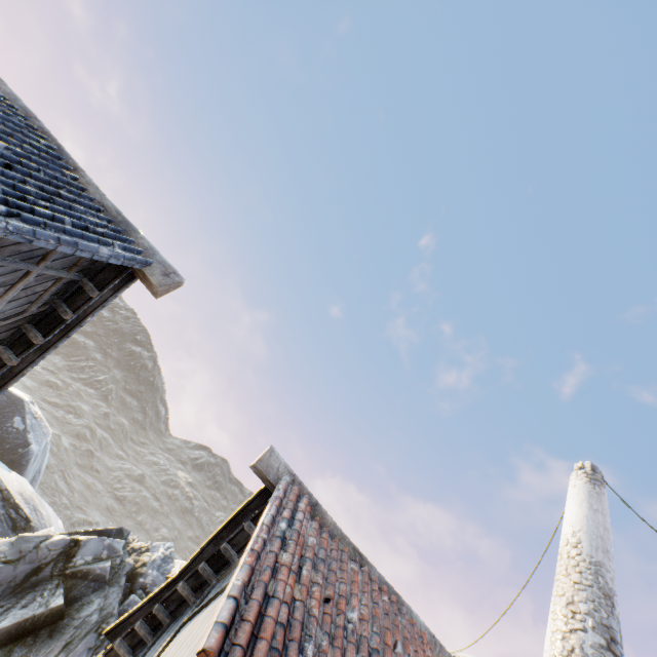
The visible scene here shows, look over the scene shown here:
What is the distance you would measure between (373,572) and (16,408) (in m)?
24.3

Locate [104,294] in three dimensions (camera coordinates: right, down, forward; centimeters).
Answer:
(-297, -46, 436)

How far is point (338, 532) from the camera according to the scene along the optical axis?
4.61 meters

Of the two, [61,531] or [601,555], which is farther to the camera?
[61,531]

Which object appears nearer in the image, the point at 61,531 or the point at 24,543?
the point at 24,543

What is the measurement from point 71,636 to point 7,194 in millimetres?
9529

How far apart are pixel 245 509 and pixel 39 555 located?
7935mm

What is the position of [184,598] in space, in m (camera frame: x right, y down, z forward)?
(-2.00, 3.75, 4.55)

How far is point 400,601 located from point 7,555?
32.2 ft

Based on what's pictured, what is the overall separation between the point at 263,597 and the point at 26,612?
857cm

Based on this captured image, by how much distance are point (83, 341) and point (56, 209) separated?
303ft

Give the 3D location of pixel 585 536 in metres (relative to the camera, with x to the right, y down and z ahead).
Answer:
(5.59, 4.52, 7.14)

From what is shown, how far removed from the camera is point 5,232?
2.62 metres

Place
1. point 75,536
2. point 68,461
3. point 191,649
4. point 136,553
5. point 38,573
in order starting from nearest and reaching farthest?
point 191,649 < point 38,573 < point 75,536 < point 136,553 < point 68,461

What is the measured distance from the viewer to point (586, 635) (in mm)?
5723

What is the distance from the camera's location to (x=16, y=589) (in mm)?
7785

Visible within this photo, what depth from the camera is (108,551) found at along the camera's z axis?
925 centimetres

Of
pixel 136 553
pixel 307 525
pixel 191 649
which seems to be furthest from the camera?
pixel 136 553

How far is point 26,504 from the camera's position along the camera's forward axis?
15.3 m

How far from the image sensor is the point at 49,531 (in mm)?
9891

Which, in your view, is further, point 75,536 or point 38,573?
point 75,536

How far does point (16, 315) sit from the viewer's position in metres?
3.98

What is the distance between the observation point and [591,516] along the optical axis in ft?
24.5
